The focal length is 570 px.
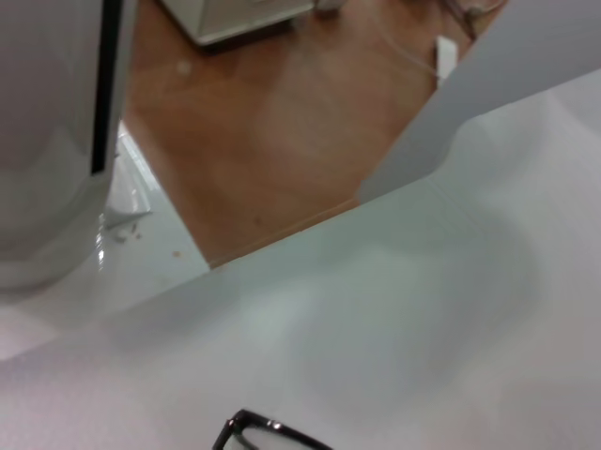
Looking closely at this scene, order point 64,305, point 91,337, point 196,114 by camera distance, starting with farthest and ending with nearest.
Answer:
point 196,114 > point 64,305 > point 91,337

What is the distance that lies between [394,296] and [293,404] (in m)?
0.082

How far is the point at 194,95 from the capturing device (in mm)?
1323

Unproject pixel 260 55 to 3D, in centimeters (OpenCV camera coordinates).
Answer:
(-11.8, -43.5, 145.3)

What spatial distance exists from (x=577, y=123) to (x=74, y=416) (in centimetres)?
39.4

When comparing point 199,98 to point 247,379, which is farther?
point 199,98

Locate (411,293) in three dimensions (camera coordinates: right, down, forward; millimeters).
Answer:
(57, 37, 310)

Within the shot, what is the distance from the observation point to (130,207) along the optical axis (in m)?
0.747

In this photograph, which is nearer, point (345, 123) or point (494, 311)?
point (494, 311)

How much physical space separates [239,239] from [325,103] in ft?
1.555

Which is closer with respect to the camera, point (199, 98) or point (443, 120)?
point (443, 120)

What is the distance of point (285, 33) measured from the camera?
4.985ft

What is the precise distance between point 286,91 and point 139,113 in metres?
0.378

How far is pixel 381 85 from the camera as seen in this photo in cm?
157.8

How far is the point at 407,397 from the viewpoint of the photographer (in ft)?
0.933

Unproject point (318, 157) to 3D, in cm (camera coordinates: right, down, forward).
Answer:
(2.9, -16.7, 137.7)

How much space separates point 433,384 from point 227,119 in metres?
1.110

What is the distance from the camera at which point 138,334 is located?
0.248 metres

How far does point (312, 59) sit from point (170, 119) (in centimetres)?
45.5

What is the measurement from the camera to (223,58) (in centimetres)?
140.2

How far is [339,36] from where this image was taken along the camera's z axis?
5.240ft

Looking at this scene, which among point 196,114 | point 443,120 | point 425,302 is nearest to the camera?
point 425,302

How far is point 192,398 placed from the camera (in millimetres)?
245
